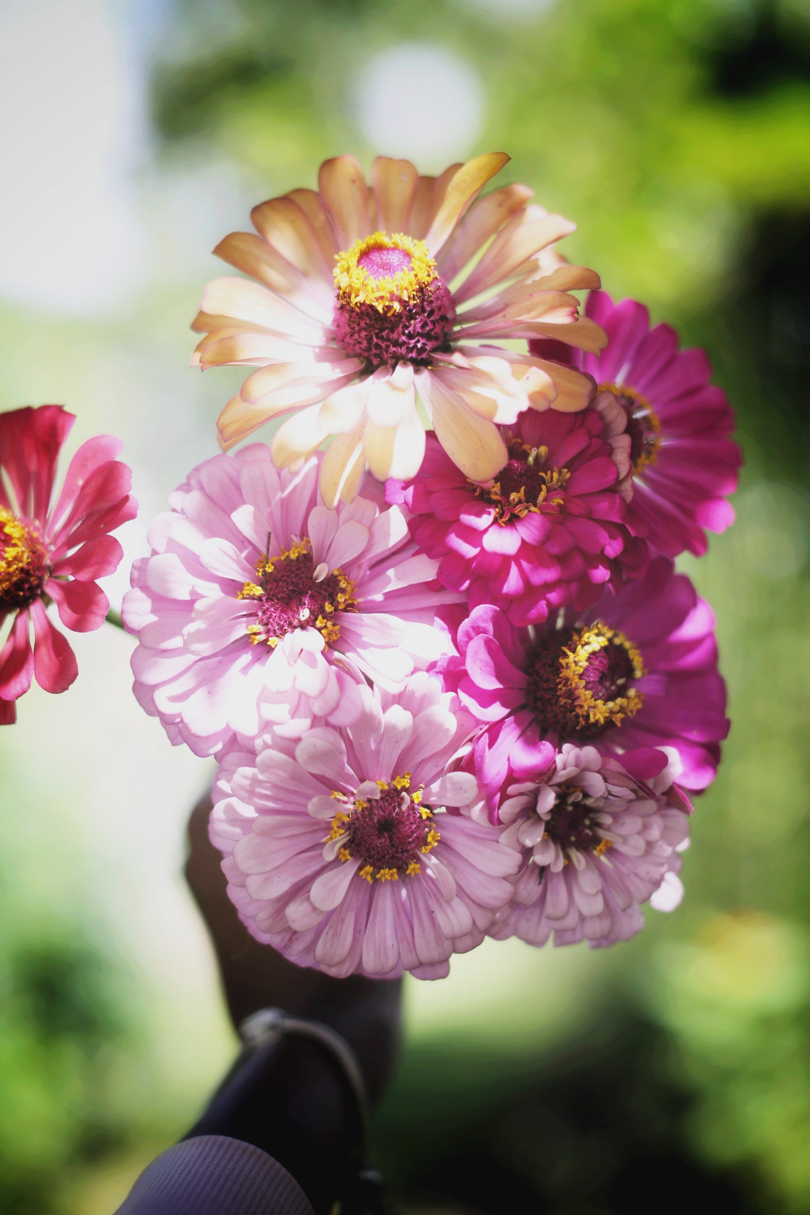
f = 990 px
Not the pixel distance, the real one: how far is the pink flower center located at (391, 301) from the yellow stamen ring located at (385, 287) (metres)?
0.003

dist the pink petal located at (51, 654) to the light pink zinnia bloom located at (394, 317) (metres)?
0.093

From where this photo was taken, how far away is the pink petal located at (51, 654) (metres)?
0.193

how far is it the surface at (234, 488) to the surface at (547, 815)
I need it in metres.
0.085

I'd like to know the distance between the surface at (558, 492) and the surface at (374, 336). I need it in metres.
0.047

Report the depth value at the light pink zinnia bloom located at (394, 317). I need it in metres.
0.191

